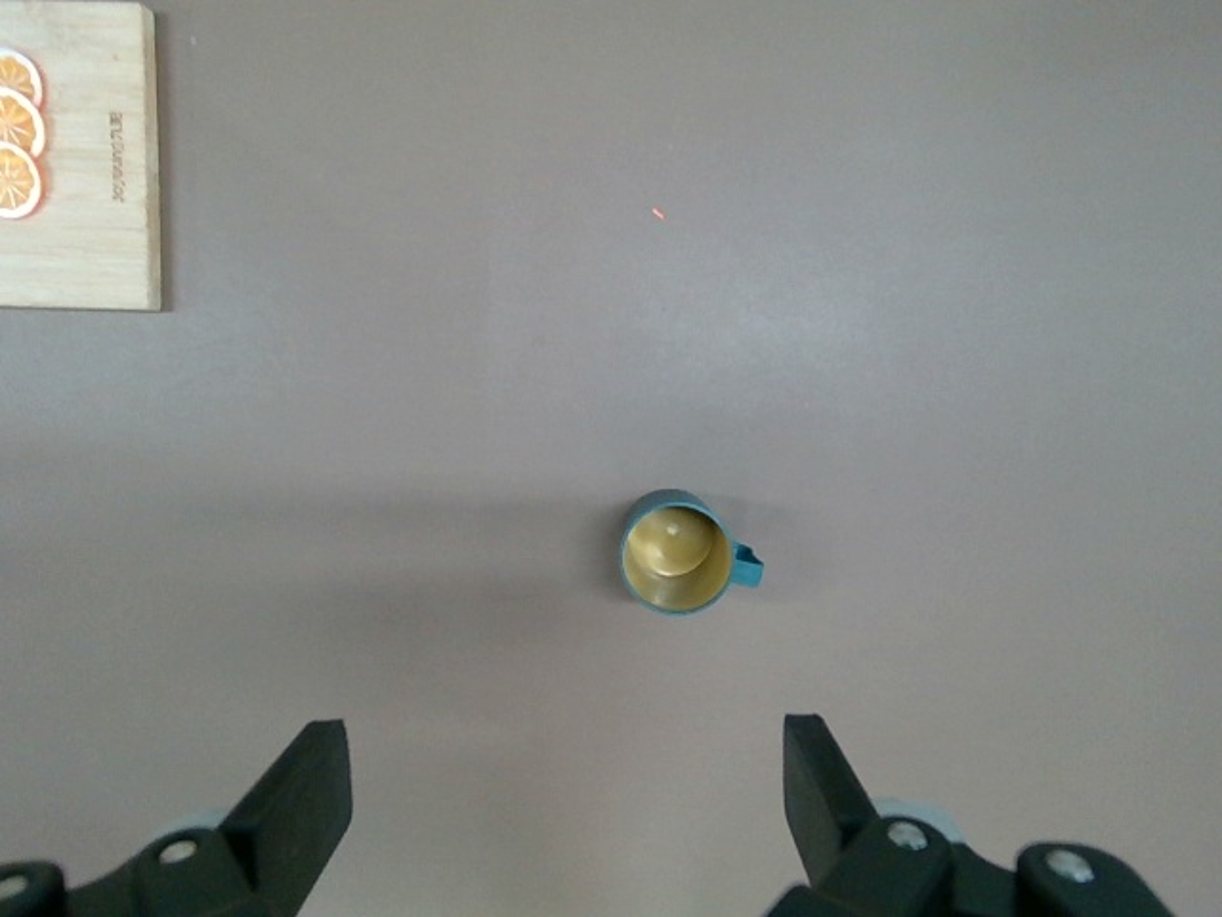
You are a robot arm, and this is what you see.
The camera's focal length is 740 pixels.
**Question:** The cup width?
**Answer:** 94 mm

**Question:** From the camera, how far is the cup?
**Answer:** 603 mm

